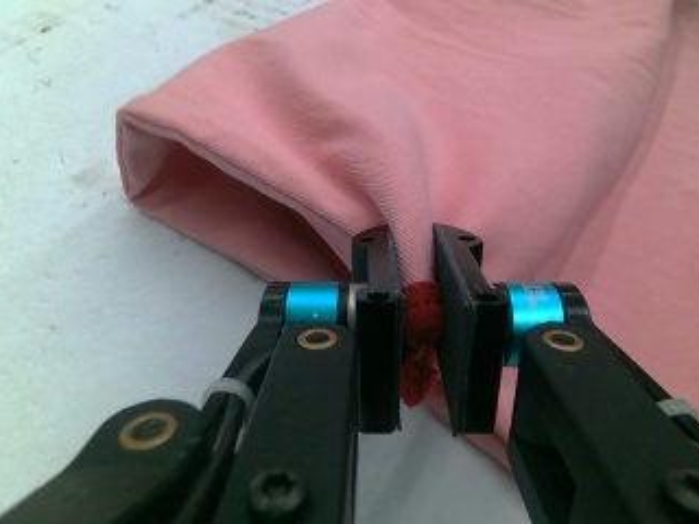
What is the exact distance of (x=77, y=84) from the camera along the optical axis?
19.6 cm

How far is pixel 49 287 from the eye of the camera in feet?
0.451

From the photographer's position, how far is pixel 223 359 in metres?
0.129

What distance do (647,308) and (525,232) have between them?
5.2 cm

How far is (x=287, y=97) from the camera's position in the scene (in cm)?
14.6

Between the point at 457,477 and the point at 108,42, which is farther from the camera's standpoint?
the point at 108,42

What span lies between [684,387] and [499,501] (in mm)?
68

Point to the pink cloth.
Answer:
[520,143]

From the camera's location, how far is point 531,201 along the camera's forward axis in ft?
0.493

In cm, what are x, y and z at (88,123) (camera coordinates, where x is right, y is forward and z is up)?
(-9.8, 18.2, 5.2)

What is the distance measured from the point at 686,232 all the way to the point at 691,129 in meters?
0.076

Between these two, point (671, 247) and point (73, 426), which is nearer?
point (73, 426)

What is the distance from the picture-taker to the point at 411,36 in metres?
0.235

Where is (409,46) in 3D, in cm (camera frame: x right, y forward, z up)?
(2.9, 22.9, 10.5)

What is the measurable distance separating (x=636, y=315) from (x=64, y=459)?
0.165 m

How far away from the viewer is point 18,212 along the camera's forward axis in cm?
15.3

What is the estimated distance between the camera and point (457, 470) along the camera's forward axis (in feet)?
0.382

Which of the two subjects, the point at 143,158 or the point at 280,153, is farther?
the point at 143,158
